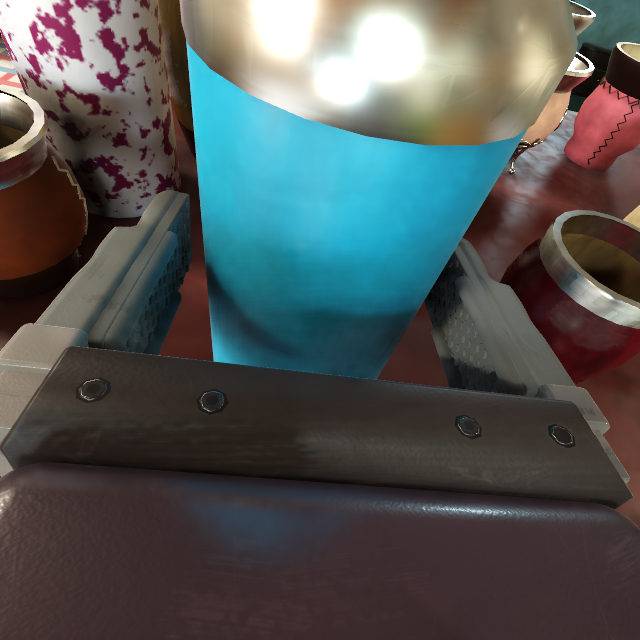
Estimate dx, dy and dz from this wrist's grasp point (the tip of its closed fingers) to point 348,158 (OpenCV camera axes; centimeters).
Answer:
(0.6, 0.0, -8.3)

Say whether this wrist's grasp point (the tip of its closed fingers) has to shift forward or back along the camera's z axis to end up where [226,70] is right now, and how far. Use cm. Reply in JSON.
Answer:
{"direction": "back", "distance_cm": 8.5}

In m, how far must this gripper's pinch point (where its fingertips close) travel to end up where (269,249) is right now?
0.063

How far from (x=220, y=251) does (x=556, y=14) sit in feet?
0.274

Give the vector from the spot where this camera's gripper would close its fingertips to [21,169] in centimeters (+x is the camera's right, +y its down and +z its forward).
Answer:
(-16.2, -5.4, 6.1)

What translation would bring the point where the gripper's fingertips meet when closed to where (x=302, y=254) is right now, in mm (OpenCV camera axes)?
(-3, 13, -63)

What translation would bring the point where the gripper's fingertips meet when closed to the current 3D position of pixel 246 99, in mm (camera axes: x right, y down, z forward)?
(-12, -10, -83)

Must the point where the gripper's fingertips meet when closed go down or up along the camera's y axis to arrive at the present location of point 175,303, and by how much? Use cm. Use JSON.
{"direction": "down", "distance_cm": 2.3}

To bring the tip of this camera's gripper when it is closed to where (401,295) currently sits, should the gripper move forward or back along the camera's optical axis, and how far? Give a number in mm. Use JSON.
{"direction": "back", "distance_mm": 47}

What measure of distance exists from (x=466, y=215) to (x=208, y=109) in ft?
0.197

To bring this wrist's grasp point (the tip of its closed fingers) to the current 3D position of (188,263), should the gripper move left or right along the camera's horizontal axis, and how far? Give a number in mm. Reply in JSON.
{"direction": "left", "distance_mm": 49}

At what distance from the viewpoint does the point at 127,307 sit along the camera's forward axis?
8.9cm

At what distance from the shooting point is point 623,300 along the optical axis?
212 mm

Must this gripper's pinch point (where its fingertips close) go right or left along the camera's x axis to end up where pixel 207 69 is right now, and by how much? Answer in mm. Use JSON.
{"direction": "left", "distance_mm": 19}

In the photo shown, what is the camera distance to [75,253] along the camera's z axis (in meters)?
0.290

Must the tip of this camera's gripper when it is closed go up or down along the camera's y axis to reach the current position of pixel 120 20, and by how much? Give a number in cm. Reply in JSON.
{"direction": "up", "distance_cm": 15.4}

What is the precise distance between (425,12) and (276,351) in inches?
3.54

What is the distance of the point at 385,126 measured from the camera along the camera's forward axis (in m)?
0.063

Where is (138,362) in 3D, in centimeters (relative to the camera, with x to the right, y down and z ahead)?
(-3.0, 0.7, 6.4)

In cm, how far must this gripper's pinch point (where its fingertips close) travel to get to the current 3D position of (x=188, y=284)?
18.6
